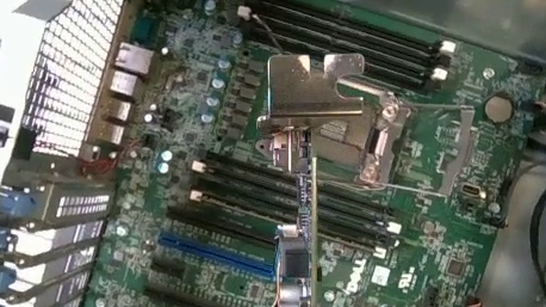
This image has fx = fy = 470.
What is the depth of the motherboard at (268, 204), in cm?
35.3
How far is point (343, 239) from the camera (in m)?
0.35
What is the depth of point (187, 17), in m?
0.35
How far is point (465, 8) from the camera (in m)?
0.30
